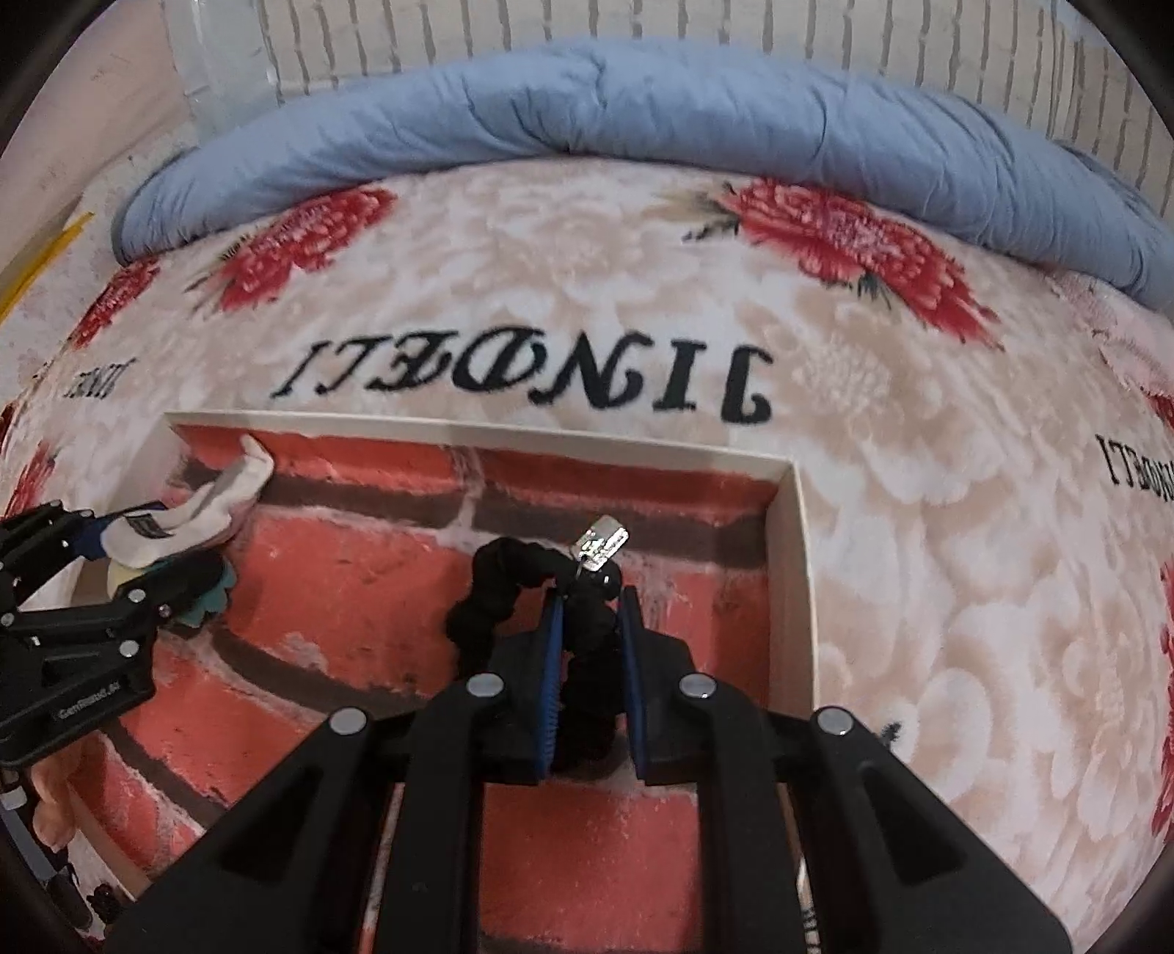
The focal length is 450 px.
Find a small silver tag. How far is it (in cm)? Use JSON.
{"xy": [602, 547], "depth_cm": 12.5}
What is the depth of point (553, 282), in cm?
25.7
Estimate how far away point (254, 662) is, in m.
0.134
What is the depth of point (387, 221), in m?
0.355
